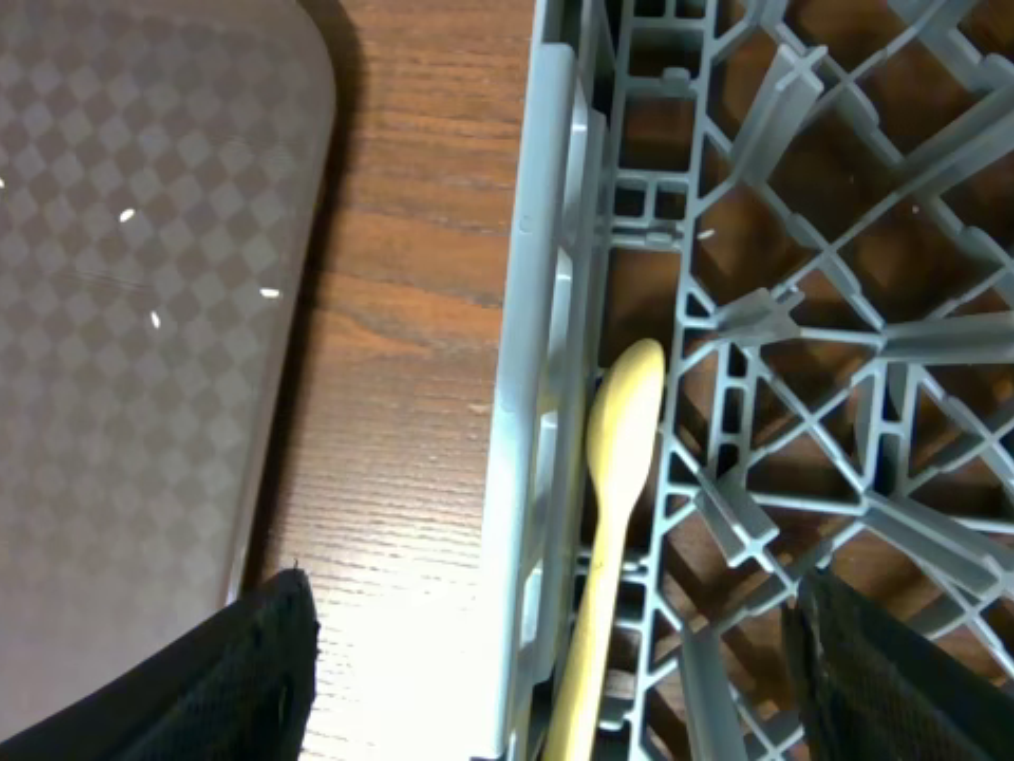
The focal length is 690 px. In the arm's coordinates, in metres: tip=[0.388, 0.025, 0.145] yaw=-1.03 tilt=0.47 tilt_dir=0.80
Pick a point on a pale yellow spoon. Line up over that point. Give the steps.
Pale yellow spoon: at (622, 423)
Going straight down, the gripper lands at: (594, 497)
Gap right in the picture ≈ 0.009 m
Gap up in the picture ≈ 0.024 m
Picture right, in the arm's axes = (cos(yaw), sin(yaw)) = (cos(-1.03), sin(-1.03)) = (0.515, -0.857)
Picture up, in the arm's axes = (-sin(yaw), cos(yaw)) = (0.857, 0.515)
Move = gap right · picture right + gap up · picture up = 0.009 · (0.515, -0.857) + 0.024 · (0.857, 0.515) = (0.025, 0.005) m
New position = tip + move = (0.388, 0.025) + (0.025, 0.005) = (0.413, 0.030) m
Length of the move = √(0.025² + 0.005²) = 0.025 m
Lined up to begin with (within 0.02 m)? 0.025 ≥ 0.02, so no
